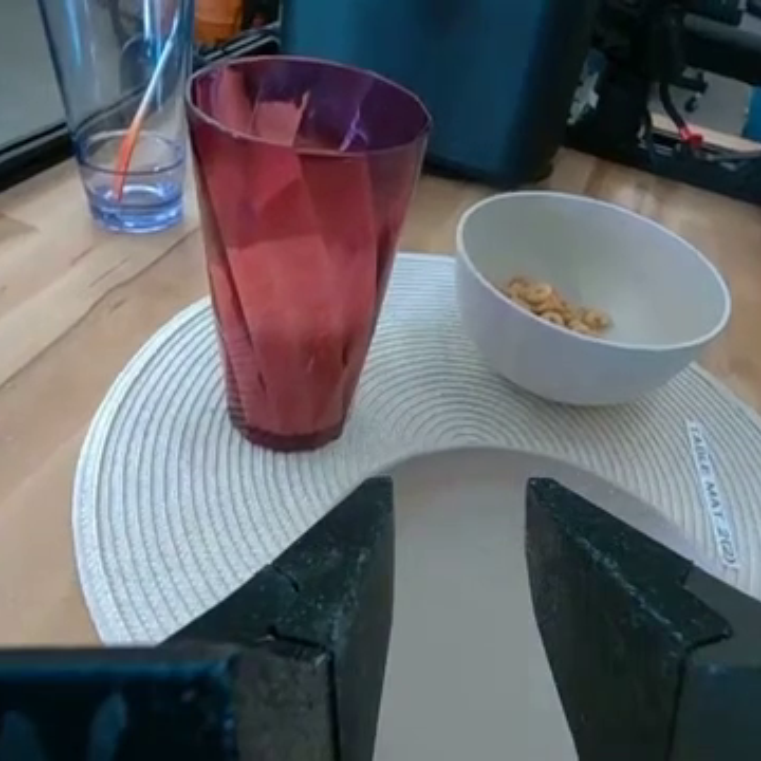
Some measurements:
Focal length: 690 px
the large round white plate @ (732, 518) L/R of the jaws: right
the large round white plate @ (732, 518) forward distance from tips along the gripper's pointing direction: 0.204 m
